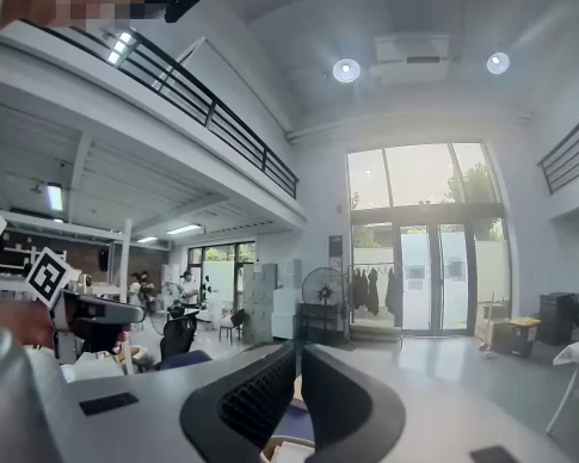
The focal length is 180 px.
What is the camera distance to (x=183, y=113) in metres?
1.608

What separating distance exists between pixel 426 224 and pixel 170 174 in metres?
4.800

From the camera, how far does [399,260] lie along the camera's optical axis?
3395mm

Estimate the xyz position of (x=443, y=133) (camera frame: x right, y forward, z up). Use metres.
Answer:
(3.776, 3.380, 2.603)

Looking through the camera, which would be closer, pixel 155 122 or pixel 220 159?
pixel 155 122

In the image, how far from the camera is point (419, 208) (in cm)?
342.0

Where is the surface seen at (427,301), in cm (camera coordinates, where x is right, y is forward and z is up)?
(288.6, 295.2, -140.0)

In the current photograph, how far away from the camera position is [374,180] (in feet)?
13.085

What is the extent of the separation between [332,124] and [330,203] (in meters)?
1.969

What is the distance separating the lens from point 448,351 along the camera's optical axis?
2003mm

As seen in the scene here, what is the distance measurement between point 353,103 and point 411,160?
212.2 cm

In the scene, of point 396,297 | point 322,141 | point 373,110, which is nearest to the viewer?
point 396,297

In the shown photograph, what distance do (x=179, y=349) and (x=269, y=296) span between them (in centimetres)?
238.9

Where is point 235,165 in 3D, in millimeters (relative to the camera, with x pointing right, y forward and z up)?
(-710, 2303, 881)

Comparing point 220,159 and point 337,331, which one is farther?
point 337,331

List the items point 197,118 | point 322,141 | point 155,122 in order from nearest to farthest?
point 155,122 → point 197,118 → point 322,141

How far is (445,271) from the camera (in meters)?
2.916

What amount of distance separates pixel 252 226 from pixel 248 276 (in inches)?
52.28

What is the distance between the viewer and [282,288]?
3765 millimetres

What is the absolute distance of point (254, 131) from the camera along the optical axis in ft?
10.961

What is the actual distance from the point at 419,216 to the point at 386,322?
2.415m

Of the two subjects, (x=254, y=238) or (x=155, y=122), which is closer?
(x=155, y=122)

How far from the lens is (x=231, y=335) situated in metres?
3.709
